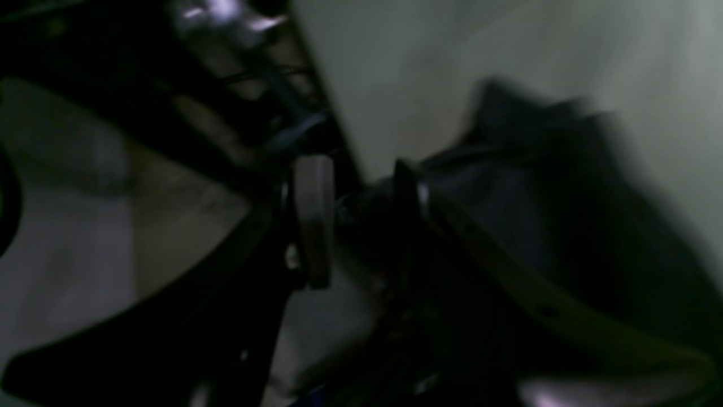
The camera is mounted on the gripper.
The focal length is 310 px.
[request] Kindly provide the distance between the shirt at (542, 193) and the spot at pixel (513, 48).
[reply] 11.6 cm
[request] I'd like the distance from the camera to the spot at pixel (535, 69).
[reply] 22.2 cm
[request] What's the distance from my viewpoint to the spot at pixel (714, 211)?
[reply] 17.5 cm
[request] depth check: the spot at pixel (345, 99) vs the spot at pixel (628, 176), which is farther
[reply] The spot at pixel (345, 99)
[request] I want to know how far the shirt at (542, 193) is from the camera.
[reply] 19.0 cm
